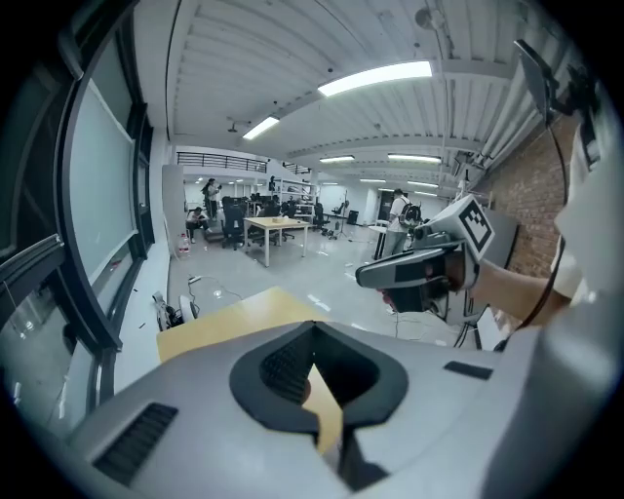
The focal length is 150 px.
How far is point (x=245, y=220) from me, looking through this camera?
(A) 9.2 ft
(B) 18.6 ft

A

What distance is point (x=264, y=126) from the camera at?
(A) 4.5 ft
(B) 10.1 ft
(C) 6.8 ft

C

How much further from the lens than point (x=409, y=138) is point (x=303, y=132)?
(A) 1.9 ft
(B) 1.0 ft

A

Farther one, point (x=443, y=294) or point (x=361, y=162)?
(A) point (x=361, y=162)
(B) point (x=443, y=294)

A

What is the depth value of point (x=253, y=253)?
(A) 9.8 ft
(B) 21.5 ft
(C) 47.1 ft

A

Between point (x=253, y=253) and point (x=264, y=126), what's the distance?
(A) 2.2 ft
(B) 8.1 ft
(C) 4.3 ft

B

